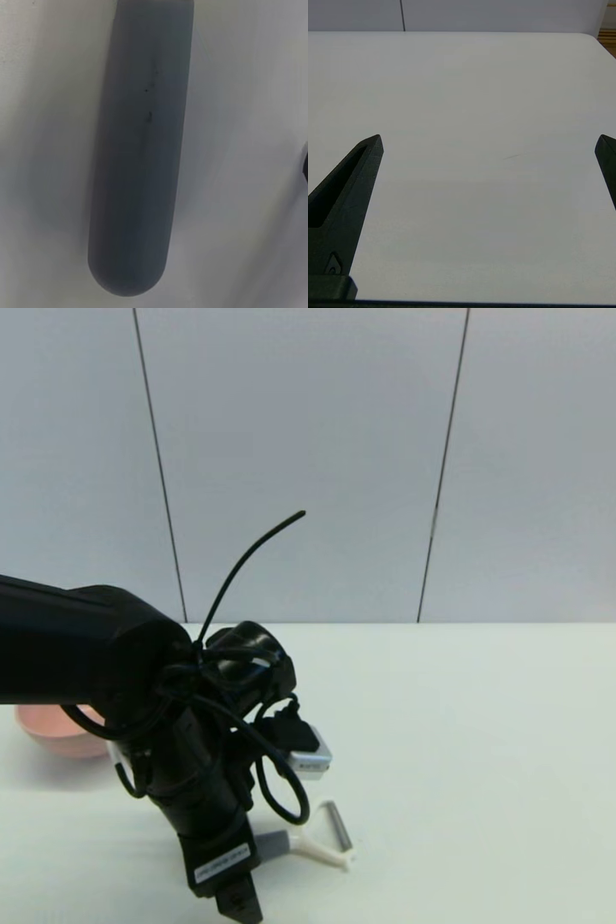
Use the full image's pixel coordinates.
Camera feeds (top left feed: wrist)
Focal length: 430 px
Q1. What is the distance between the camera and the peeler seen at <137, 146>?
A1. 10.4 cm

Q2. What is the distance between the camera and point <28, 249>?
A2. 13.6 cm

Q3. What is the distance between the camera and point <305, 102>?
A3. 12.5 cm

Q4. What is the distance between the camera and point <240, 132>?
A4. 12.7 cm

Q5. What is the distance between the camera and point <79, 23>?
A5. 10.9 cm

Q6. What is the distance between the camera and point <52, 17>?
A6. 10.7 cm

